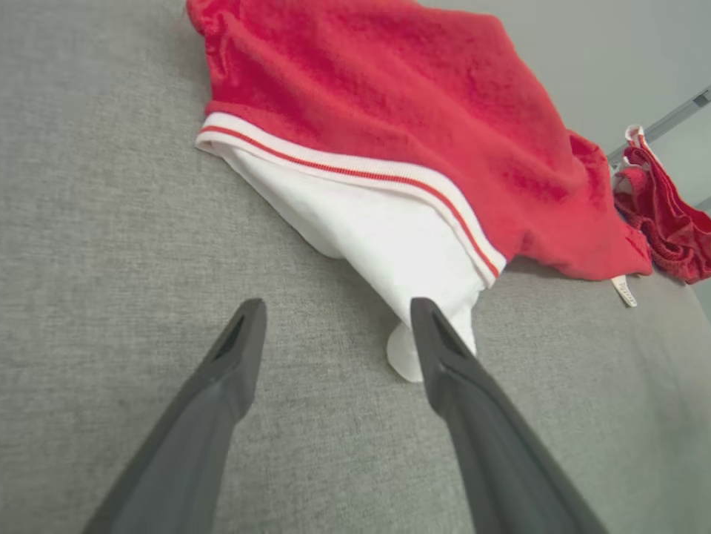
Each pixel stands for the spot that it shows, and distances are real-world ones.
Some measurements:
The vector from the spot at (292, 486) to the spot at (406, 506) has a length of 4.7 centimetres.
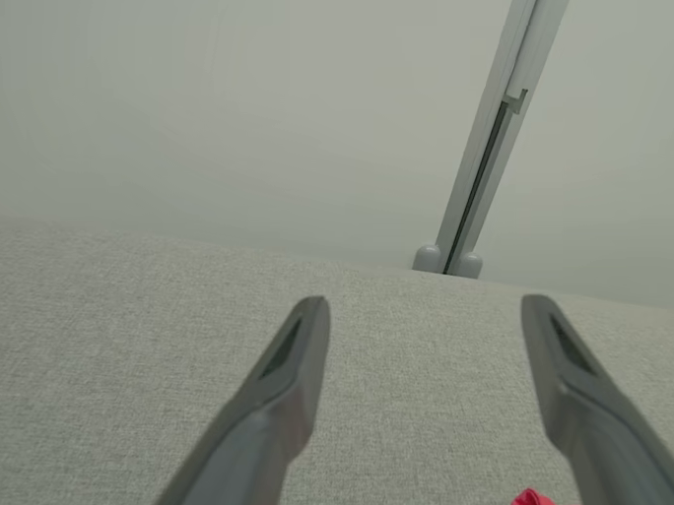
The vector from the spot at (285, 420) to the spot at (518, 283) has a length of 79.2 centimetres.
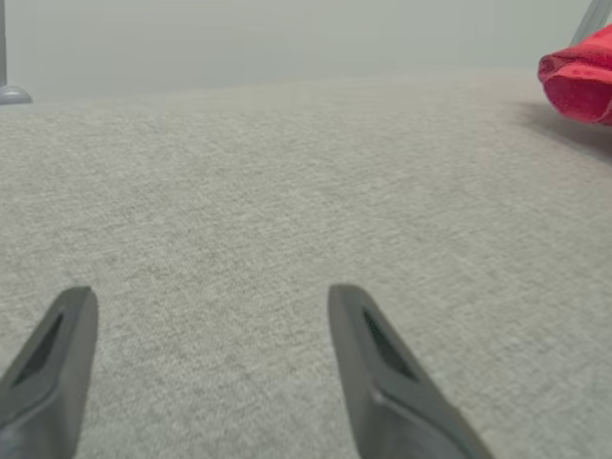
The vector from the spot at (94, 187) to the spot at (315, 441) has a length of 11.4 centimetres.
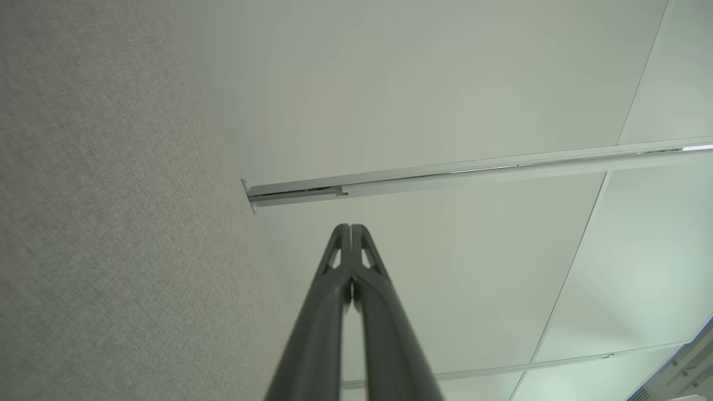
The vector from the spot at (469, 332) to the spot at (535, 329) has a length of 29.4 centimetres.
